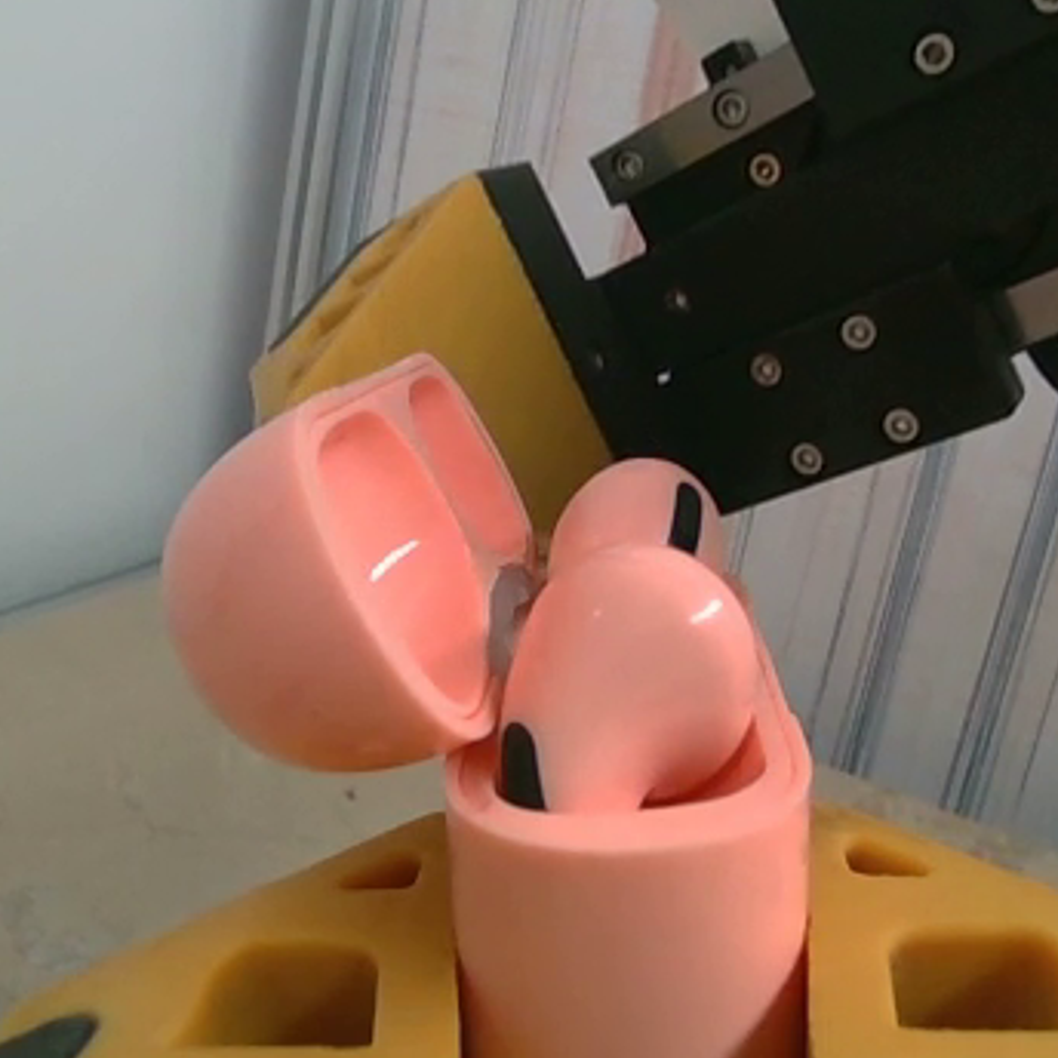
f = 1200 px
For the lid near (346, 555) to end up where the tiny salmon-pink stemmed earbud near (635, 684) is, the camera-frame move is 0.6 inches to the right, 0.3 inches down and 0.0 inches back.
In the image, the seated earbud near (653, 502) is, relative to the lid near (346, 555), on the right.
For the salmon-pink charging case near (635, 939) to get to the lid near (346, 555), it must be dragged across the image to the left.
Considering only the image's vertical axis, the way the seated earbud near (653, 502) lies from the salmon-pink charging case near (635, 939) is up.
